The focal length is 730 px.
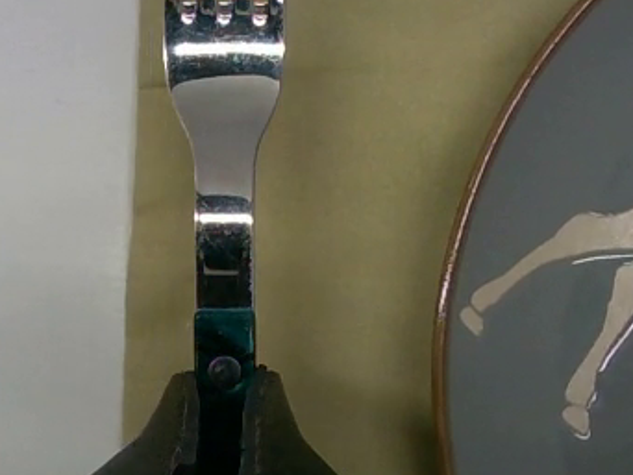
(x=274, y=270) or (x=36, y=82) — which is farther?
(x=36, y=82)

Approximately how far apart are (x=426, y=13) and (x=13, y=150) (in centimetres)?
11.7

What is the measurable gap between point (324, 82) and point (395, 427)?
0.281 feet

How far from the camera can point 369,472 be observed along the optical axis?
0.556 feet

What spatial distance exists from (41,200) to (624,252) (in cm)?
14.6

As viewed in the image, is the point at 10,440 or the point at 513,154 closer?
the point at 513,154

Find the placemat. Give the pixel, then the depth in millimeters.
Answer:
(347, 220), 179 millimeters

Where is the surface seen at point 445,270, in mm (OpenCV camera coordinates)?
(27, 7, 159)

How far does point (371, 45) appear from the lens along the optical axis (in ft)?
0.604

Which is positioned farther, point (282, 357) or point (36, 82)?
point (36, 82)

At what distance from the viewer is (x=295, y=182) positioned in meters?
0.183

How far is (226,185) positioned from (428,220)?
55 mm

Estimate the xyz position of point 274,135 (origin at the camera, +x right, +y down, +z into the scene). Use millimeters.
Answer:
(-11, -25, 186)

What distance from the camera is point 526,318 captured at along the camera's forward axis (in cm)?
15.7

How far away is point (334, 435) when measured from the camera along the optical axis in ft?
0.566

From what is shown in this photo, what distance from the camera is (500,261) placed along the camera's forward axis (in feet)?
0.520

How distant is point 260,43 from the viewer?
0.466 feet

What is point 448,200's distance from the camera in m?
0.174
